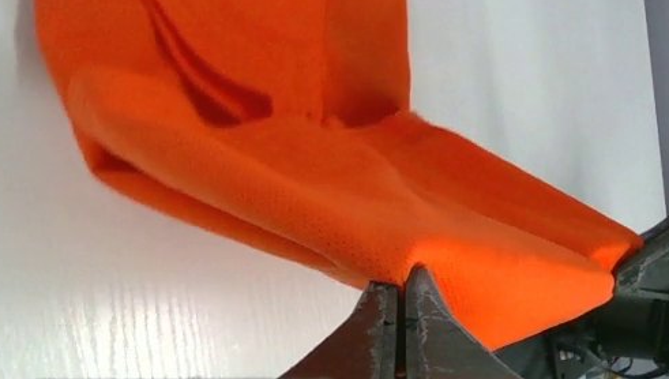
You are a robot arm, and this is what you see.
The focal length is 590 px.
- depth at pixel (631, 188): 25.4 inches
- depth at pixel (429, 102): 16.1 inches
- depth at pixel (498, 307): 7.0 inches
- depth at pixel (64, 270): 9.9 inches
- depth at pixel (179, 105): 10.5 inches
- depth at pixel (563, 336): 19.8 inches
